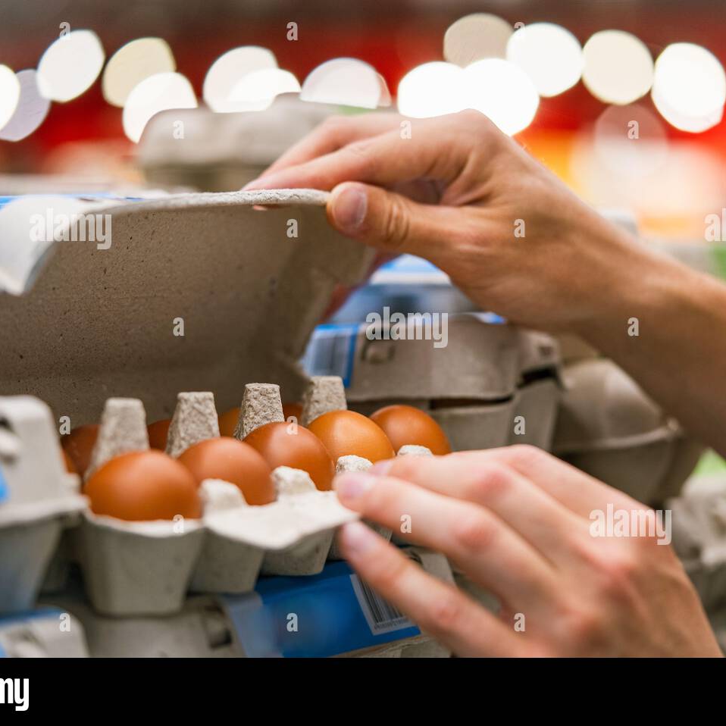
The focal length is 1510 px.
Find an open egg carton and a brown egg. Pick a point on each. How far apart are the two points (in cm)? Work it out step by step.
Open egg carton: at (226, 510), depth: about 61.7 cm
Brown egg: at (144, 488), depth: about 60.5 cm
Gap across the image: about 3.3 cm
Depth gap = 61.7 - 60.5 = 1.2 cm
Straight-line distance = sqrt(gap across the image^2 + depth gap^2) = sqrt(3.3^2 + 1.2^2) = 3.5 cm
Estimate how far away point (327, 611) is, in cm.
67.1
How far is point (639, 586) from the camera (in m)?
0.634
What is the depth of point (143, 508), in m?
0.603
